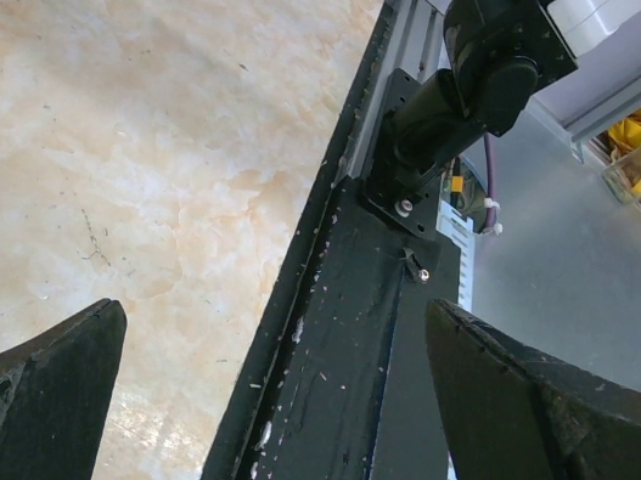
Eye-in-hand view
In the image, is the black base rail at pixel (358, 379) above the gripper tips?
no

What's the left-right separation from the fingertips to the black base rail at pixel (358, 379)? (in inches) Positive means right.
+1.9

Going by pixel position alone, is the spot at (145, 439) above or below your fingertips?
below

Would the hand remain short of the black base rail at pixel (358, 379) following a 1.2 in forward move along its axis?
yes

